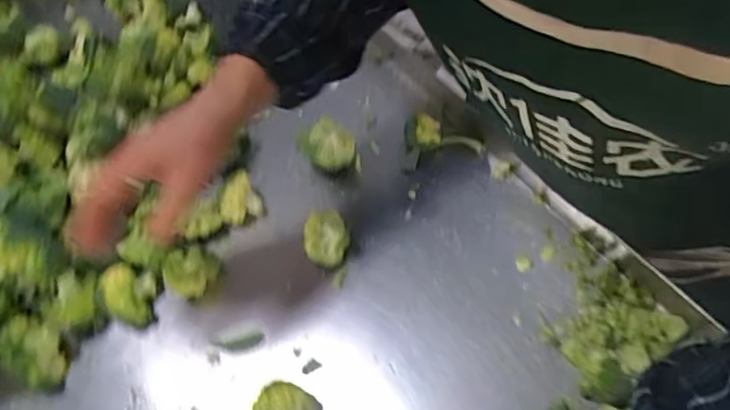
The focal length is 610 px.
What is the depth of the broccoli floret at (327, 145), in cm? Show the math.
Edge pixels: (312, 124), (349, 167)
True size ≈ 5.7 cm
Apparent size = √((349 − 312)² + (167 − 124)²) = 57 px
Depth = focal length × true size ÷ apparent size = 610 × 5.7 ÷ 57 = 61.0 cm
